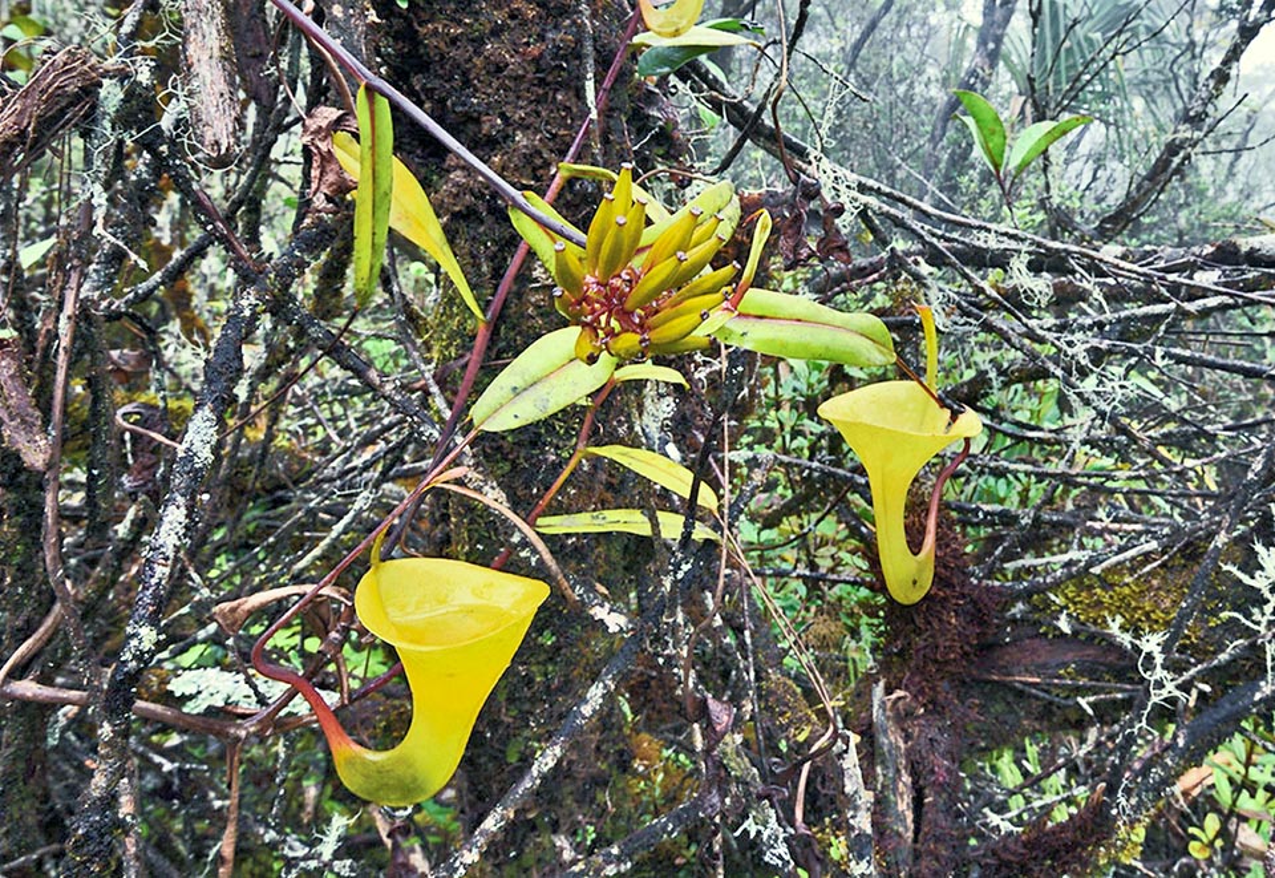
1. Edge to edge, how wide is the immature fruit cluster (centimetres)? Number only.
6.5
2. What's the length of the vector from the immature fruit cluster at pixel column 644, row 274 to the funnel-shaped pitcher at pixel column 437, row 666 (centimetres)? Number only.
13.1
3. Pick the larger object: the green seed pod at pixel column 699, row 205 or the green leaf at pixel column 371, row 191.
green leaf
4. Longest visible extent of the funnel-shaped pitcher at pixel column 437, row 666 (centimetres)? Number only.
7.8
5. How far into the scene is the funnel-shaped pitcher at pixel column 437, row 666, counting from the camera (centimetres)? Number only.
28.3
